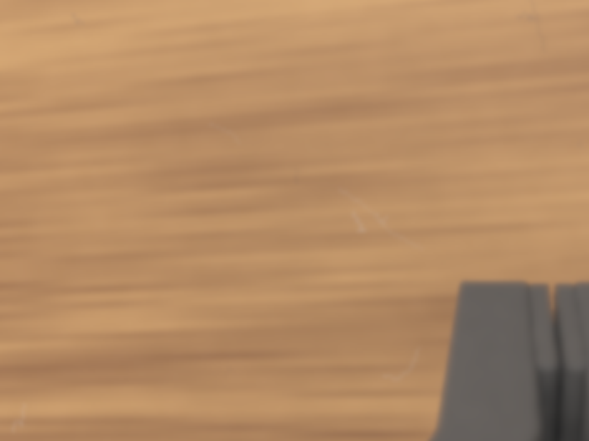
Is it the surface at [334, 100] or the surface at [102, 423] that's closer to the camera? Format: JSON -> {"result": "surface at [334, 100]"}
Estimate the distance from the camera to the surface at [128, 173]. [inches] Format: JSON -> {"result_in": 8.7}
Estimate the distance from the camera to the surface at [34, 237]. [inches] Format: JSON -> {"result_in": 9.1}
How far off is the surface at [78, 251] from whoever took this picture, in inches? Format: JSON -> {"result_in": 9.0}
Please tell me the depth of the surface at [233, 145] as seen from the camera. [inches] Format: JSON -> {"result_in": 8.3}
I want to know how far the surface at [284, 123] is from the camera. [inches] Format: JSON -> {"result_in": 8.1}
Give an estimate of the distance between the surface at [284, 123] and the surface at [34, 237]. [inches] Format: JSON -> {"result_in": 2.5}
